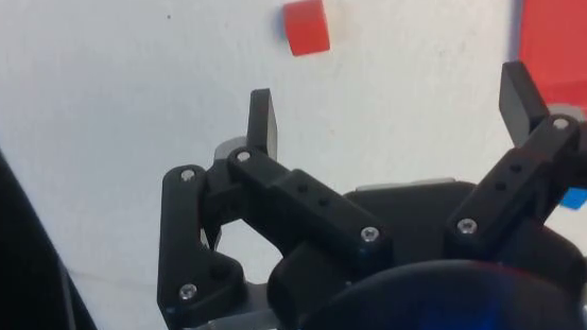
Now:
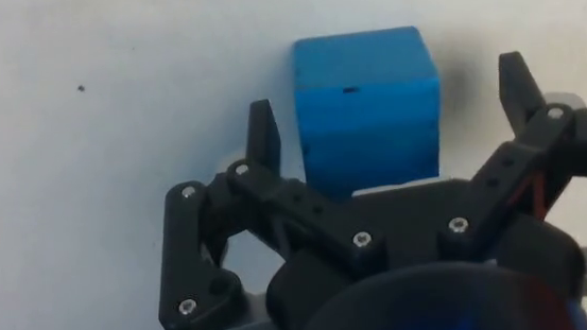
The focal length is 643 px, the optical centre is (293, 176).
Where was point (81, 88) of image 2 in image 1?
out of view
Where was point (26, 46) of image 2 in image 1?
out of view
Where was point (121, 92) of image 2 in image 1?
out of view
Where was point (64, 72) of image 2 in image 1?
out of view
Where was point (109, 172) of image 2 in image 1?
out of view
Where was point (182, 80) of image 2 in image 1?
out of view
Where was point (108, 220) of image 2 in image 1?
out of view
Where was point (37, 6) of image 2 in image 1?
out of view
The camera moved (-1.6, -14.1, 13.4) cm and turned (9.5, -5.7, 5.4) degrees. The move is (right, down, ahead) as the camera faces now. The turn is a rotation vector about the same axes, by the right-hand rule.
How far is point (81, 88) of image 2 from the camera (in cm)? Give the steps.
In image 1: out of view, so can't triangulate
Depth ≈ 27.8 cm
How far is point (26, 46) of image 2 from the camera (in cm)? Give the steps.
In image 1: out of view, so can't triangulate
Depth ≈ 26.8 cm
